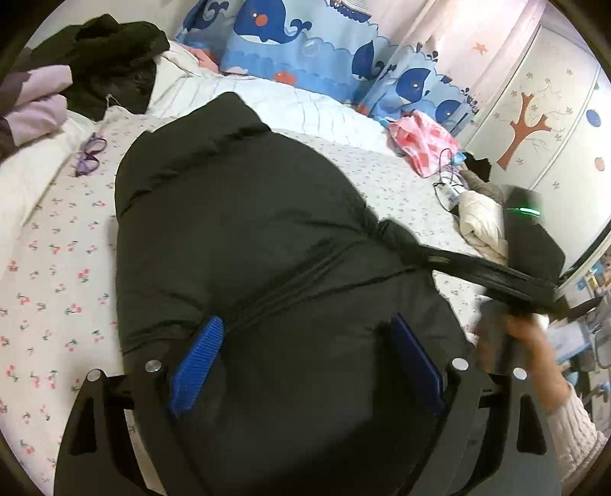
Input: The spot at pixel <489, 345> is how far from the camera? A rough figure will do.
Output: About 17 cm
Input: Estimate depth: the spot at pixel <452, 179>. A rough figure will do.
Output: About 84 cm
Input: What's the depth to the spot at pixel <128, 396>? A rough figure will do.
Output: About 5 cm
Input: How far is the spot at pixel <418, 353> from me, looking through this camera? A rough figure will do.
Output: About 8 cm
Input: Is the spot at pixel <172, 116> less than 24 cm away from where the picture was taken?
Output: No
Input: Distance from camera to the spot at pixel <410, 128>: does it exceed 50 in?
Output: No
